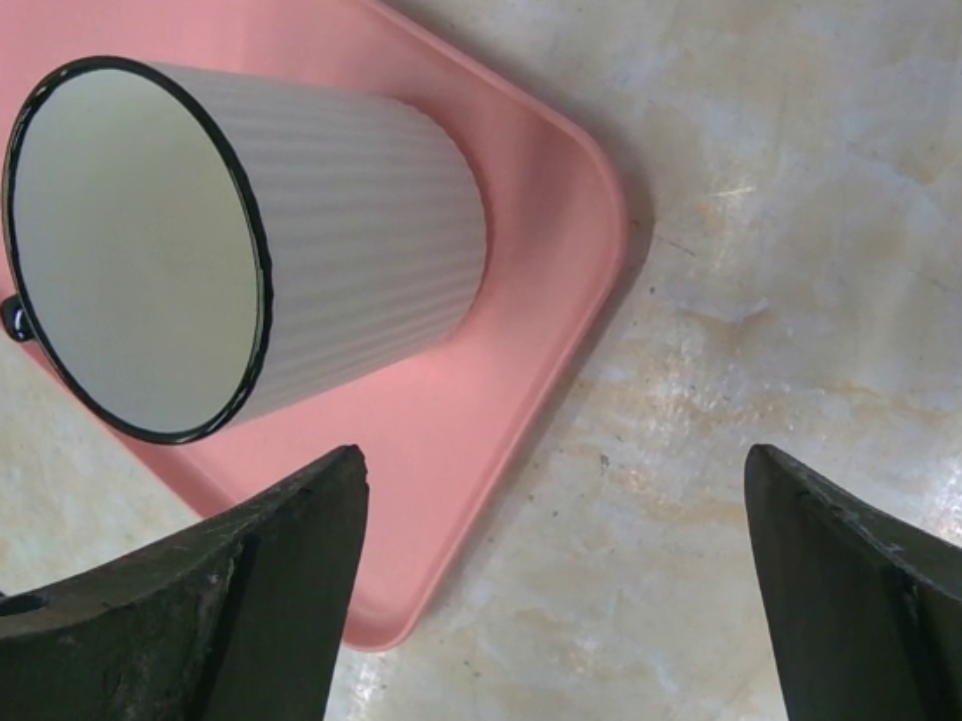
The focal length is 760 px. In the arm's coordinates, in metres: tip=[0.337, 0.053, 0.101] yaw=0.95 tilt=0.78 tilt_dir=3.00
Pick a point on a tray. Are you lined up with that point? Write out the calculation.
Tray: pixel (203, 0)
Going straight down, the gripper lands at: (679, 376)
Gap right in the picture ≈ -0.180 m
Gap up in the picture ≈ 0.123 m
Picture right, in the arm's axes = (cos(yaw), sin(yaw)) = (cos(0.95), sin(0.95)) = (0.582, 0.813)
Picture up, in the arm's axes = (-sin(yaw), cos(yaw)) = (-0.813, 0.582)
Move = gap right · picture right + gap up · picture up = -0.180 · (0.582, 0.813) + 0.123 · (-0.813, 0.582) = (-0.205, -0.075) m
New position = tip + move = (0.337, 0.053) + (-0.205, -0.075) = (0.132, -0.022) m
Length of the move = √((-0.205)² + (-0.075)²) = 0.218 m
Lined up (within 0.02 m)? 0.218 ≥ 0.02, so no
